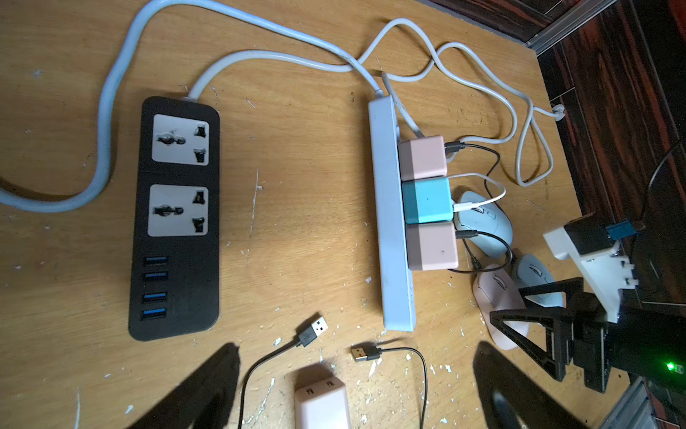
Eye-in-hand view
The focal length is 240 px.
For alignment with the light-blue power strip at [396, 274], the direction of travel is right.
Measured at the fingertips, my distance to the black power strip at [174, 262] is thirteen centimetres.
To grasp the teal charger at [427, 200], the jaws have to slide right.
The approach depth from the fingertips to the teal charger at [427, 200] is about fifteen centimetres.
